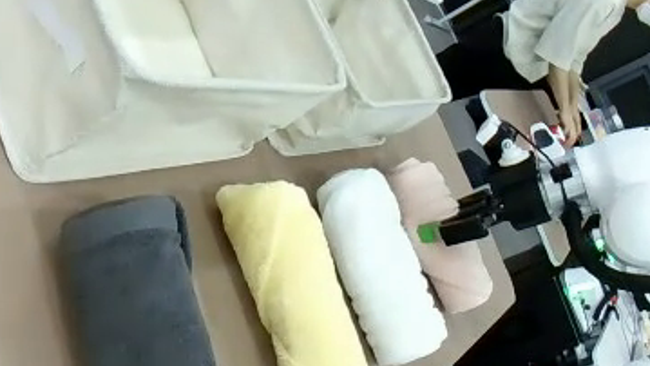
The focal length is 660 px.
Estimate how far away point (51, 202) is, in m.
0.450
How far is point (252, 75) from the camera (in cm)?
62.7
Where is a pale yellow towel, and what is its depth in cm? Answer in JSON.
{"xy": [274, 227], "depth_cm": 54.6}
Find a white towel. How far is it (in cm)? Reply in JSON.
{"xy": [373, 254], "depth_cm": 66.3}
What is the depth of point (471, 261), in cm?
84.0
